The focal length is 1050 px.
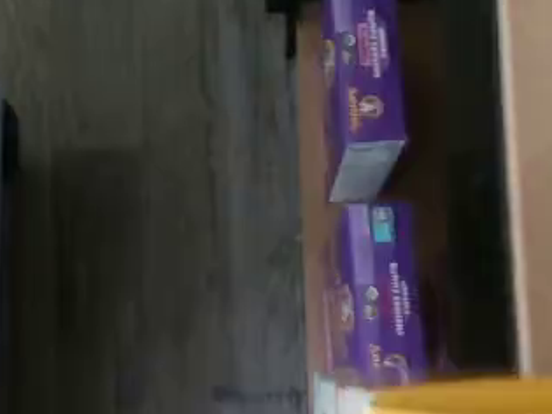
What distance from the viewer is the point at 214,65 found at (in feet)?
3.449

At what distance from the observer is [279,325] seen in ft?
3.259

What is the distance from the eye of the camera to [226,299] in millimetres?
997

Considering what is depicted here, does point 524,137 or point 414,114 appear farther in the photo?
point 414,114

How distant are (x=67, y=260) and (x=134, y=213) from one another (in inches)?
3.05

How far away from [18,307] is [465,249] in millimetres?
735

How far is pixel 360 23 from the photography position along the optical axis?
0.765 m

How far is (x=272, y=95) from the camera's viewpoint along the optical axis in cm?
104.7

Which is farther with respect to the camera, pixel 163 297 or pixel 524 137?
pixel 163 297

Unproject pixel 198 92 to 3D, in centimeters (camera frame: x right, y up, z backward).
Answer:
(-7.6, 11.3, -104.4)

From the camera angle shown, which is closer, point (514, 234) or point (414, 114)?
point (514, 234)

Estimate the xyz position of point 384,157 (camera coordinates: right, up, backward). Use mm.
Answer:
(82, 37, -798)

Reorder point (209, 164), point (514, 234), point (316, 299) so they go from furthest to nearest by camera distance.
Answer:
point (209, 164) > point (316, 299) > point (514, 234)

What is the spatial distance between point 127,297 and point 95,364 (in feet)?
0.225

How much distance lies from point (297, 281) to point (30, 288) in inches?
9.91

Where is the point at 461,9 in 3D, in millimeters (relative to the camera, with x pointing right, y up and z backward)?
(56, 59, -323)

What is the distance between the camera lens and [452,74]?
1.086 feet

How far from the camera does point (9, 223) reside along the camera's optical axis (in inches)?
39.43

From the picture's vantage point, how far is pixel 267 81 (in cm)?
105.0

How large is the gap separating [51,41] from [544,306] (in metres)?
0.853

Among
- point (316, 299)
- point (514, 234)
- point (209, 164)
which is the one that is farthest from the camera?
point (209, 164)

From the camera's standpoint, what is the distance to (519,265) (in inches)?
10.66

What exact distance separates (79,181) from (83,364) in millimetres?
175
